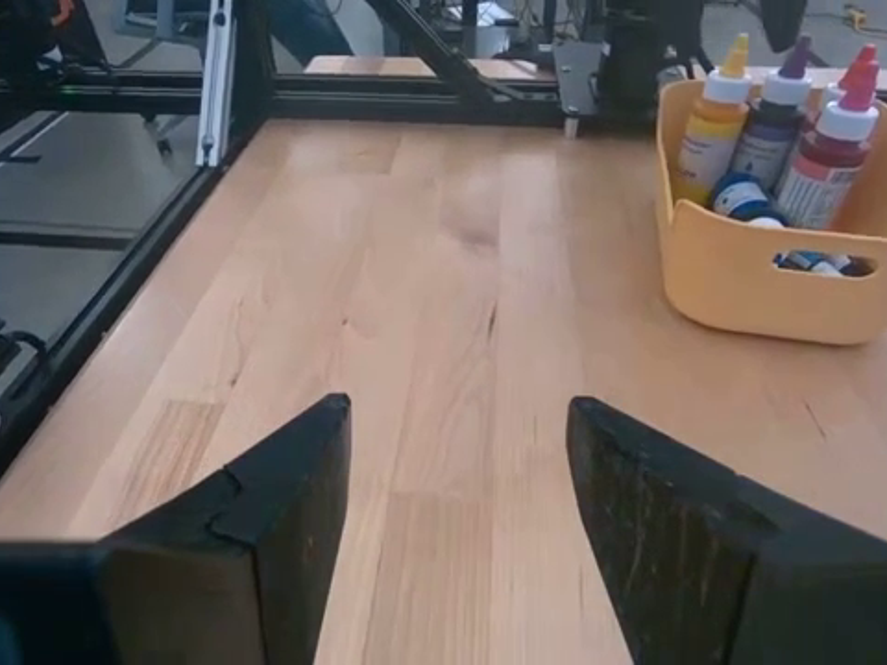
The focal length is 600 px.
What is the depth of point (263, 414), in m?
0.307
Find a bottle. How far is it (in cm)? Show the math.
Pixel: (717, 109)
Edges: (692, 109), (741, 125)
Size in the image = sqrt((741 - 692)**2 + (125 - 109)**2) = 52 px
Physical size ~ 3.1 cm
Depth = focal length * physical size / size in the image = 600 * 3.1 / 52 = 35.8 cm
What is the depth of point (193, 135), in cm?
54.7
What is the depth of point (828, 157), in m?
0.352
